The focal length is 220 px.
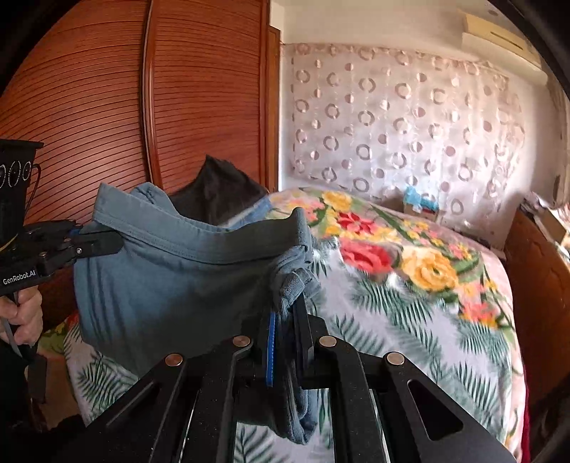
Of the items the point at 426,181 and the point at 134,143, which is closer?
the point at 134,143

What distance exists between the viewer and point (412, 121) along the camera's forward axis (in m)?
1.493

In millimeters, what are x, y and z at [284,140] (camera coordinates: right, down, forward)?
(18, -1204, 2335)

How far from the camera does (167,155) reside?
2.581 feet

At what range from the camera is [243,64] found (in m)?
0.879

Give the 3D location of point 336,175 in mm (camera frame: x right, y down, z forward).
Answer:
(545, -737, 2168)

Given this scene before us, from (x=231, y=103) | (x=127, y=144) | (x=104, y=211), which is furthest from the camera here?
(x=231, y=103)

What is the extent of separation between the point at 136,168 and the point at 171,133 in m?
0.204

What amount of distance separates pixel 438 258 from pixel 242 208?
1.022 meters

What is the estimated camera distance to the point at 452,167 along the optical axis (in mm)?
1468

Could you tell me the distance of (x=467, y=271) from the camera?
2.853 ft

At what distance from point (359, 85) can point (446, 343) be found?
2.125 m

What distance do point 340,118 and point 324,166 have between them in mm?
539

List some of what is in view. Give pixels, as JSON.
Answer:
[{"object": "blue-grey pants", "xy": [171, 281]}, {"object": "floral bed", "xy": [420, 306]}]

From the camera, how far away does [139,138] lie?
0.653m

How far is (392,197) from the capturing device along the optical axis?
76.51 inches

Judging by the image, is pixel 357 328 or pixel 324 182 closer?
pixel 357 328

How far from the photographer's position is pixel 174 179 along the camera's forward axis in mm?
862
